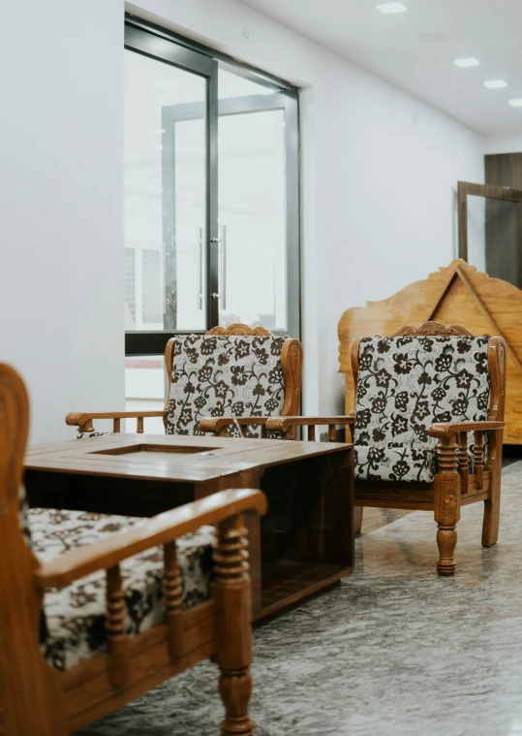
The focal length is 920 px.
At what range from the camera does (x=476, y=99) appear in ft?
30.2

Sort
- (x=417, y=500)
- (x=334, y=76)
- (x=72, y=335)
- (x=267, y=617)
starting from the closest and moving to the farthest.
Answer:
(x=267, y=617) < (x=417, y=500) < (x=72, y=335) < (x=334, y=76)

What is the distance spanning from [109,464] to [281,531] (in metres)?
1.10

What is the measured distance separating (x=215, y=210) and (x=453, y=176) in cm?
466

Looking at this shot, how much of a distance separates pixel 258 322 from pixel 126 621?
5.63m

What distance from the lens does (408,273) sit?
9.05m

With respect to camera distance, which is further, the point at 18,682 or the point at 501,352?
the point at 501,352

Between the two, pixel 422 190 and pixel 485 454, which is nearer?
pixel 485 454

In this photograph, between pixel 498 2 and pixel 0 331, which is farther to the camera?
pixel 498 2

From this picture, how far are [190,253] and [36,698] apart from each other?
15.5ft

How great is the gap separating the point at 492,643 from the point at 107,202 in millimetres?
3093

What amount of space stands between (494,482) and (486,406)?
358 mm

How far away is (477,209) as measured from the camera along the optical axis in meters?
10.5

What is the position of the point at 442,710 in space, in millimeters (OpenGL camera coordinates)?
(471, -889, -2402)

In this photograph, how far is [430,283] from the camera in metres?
6.99

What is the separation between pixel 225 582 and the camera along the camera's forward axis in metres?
2.00

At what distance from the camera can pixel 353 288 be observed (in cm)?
792

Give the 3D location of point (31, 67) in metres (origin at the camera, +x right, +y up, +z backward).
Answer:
(-1.10, 1.44, -4.43)

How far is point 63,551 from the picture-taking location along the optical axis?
77.8 inches

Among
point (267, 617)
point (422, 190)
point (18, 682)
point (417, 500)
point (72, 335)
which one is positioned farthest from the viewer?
point (422, 190)

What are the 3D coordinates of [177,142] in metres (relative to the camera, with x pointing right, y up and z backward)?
(-0.54, 1.46, -5.98)

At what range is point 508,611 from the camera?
10.7 ft

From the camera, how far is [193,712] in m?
2.42
